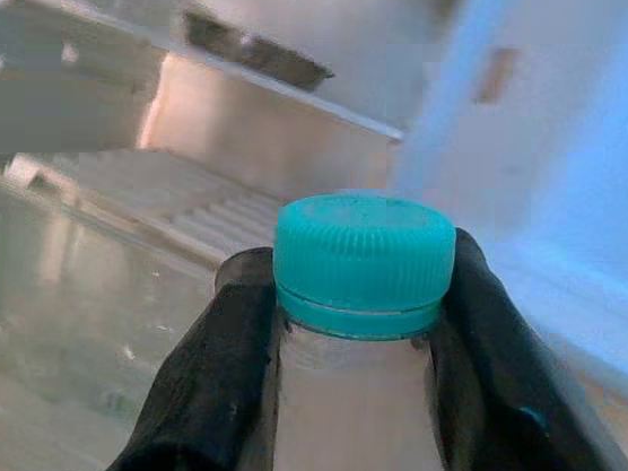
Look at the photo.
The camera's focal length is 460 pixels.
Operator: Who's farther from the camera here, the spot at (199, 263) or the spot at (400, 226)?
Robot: The spot at (199, 263)
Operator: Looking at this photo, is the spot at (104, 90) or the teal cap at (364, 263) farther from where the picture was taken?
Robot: The spot at (104, 90)
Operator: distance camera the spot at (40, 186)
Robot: 15.3 inches
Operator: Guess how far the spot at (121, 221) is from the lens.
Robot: 14.8 inches
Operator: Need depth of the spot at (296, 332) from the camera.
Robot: 2.8 inches
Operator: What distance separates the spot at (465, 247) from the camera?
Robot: 3.2 inches
